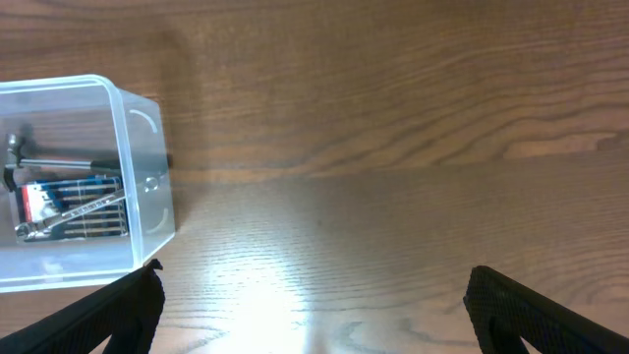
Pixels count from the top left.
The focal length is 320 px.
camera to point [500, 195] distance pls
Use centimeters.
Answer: 36.3
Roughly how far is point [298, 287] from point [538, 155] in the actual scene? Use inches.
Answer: 12.4
